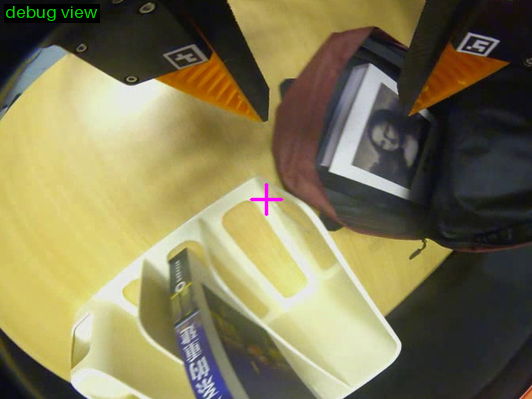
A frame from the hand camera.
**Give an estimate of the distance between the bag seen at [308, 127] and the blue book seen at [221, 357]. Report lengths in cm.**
23.5

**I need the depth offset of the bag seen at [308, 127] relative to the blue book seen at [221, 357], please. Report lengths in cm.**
9.9

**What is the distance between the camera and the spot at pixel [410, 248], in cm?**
44.7

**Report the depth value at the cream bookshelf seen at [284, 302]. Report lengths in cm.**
35.4

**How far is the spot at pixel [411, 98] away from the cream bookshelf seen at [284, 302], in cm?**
34.3

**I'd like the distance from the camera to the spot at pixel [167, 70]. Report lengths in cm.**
8.8

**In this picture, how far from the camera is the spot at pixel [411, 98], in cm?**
11.6

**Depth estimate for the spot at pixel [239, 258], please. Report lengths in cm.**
31.4

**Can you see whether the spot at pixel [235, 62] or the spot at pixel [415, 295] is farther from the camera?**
spot at pixel [415, 295]

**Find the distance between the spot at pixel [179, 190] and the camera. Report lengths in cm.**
27.5

